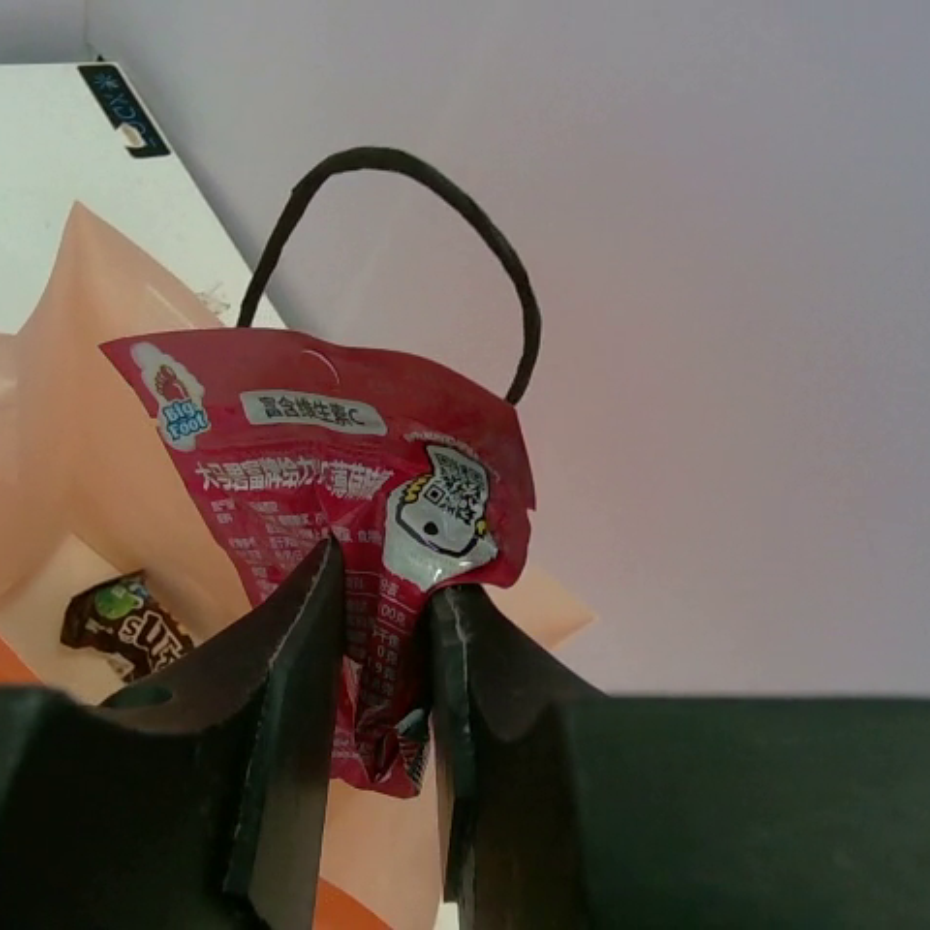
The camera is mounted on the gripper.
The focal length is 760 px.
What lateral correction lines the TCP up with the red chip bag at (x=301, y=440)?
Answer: left: 0.014 m
